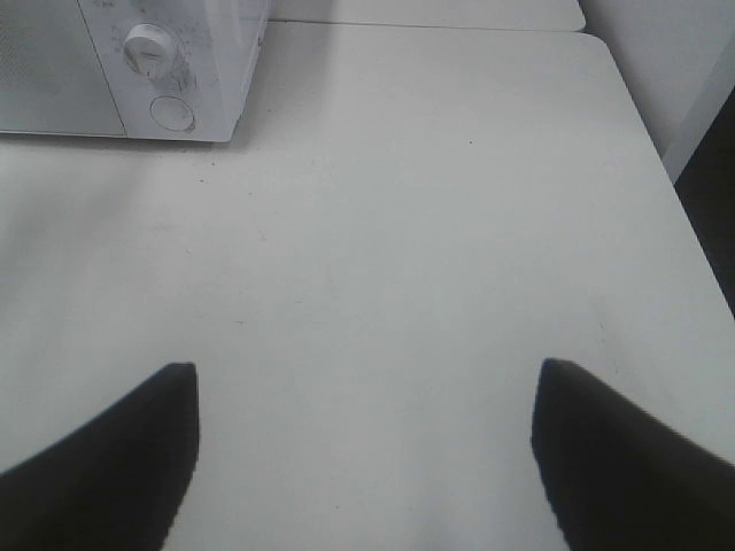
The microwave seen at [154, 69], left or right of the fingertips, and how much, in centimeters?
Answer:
Approximately 15.5 centimeters left.
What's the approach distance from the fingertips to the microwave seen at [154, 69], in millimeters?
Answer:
About 364 millimeters.
